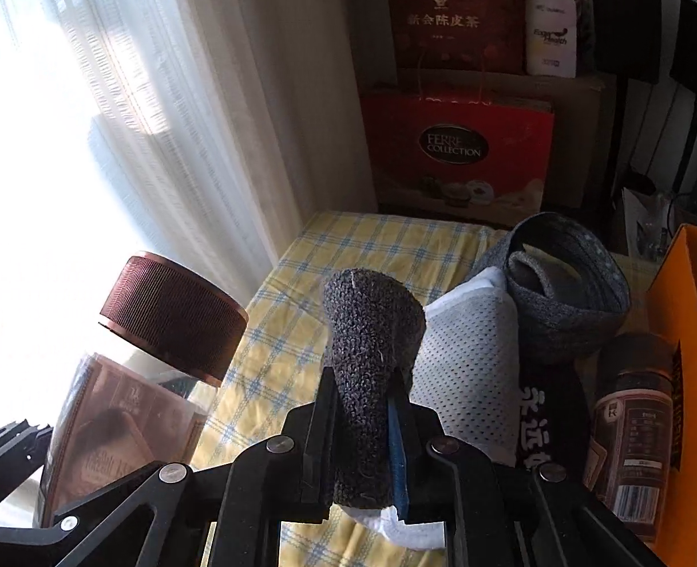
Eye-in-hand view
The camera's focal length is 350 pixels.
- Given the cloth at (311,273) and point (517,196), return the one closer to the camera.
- the cloth at (311,273)
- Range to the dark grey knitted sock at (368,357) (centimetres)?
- approx. 10.3 cm
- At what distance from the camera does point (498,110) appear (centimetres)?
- approx. 44.5 cm
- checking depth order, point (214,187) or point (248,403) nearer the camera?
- point (248,403)
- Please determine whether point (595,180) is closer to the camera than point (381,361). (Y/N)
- N
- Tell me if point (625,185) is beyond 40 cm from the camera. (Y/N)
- Y
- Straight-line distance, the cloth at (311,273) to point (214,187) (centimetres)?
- approx. 14.9 cm
